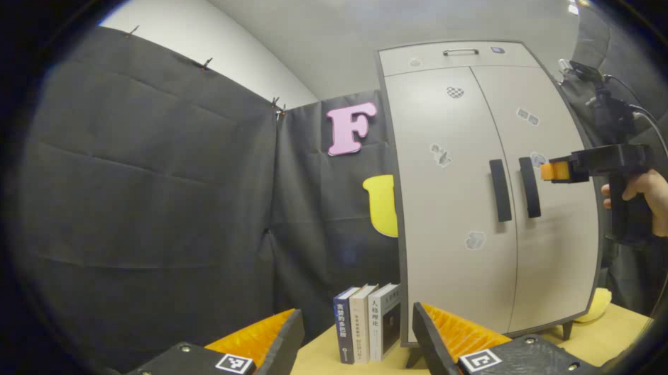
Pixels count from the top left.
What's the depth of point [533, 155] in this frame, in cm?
37.3 cm
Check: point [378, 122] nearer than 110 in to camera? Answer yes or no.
yes
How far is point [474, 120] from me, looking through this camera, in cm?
46.3 cm
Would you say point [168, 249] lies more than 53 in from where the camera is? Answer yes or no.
no
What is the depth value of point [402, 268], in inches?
19.0 in
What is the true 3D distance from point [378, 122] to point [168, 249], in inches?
48.7 in
